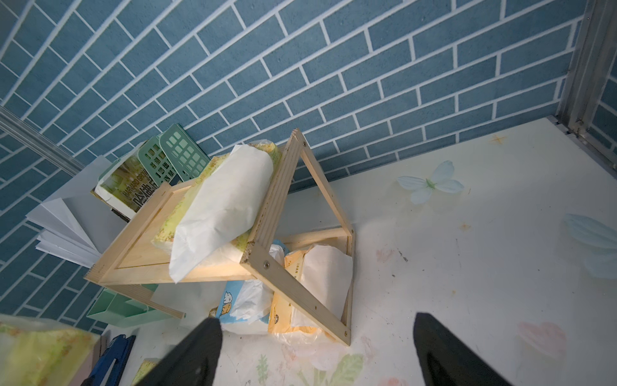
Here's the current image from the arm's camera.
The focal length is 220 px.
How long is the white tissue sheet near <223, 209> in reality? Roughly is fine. Roughly 128 mm.
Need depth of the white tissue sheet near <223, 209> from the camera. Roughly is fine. Around 174 mm.
